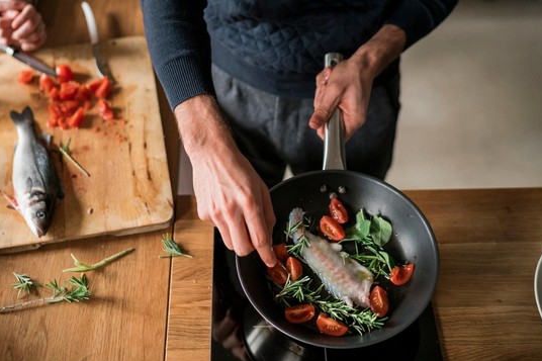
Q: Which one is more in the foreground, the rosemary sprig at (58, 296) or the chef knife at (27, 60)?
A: The rosemary sprig.
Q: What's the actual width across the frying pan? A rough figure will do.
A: ~27 cm.
